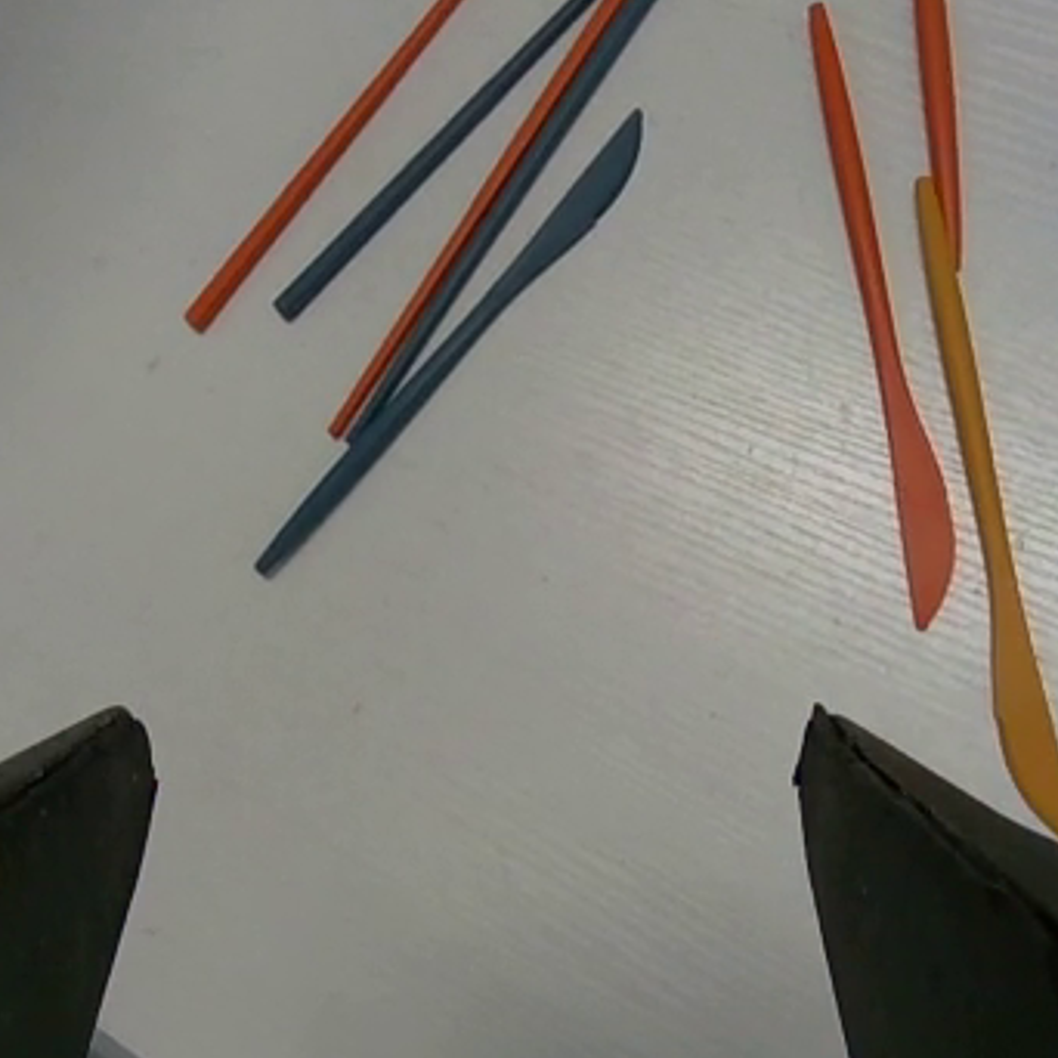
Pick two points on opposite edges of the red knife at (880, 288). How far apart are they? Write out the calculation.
Actual size: about 17.2 cm
Edges: (837, 44), (939, 610)
Size in the image = sqrt((939 - 837)^2 + (610 - 44)^2) = 575 px
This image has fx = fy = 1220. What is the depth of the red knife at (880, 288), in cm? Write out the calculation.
Depth = focal length * actual size / size in the image = 1220 * 17.2 / 575 = 36.5 cm
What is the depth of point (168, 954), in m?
0.390
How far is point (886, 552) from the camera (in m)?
0.338
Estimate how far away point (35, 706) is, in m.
0.417
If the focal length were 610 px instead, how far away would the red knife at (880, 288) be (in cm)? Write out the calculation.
Depth = focal length * actual size / size in the image = 610 * 17.2 / 575 = 18.2 cm
